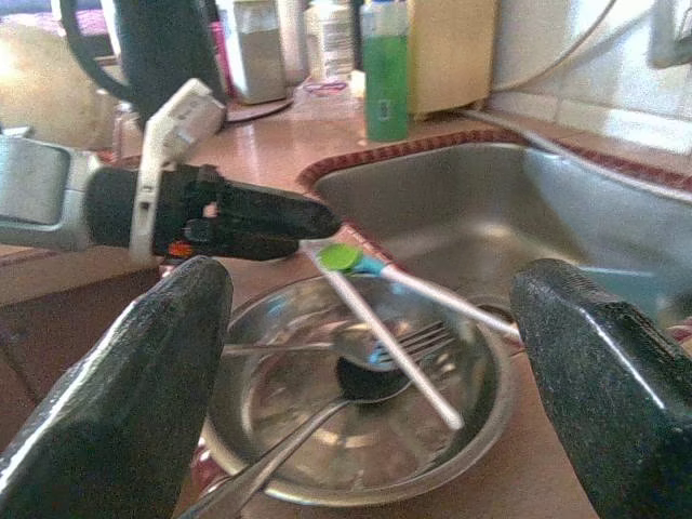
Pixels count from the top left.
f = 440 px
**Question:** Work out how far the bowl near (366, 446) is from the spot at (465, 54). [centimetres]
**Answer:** ~62.7 cm

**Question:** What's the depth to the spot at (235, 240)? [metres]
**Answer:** ~0.276 m

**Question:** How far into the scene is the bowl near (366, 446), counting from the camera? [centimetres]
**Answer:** ~20.7 cm

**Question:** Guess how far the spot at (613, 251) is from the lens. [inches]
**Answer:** ~20.3 in

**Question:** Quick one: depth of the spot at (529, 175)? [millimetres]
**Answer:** ~601 mm

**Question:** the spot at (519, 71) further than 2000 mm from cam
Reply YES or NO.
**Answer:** NO

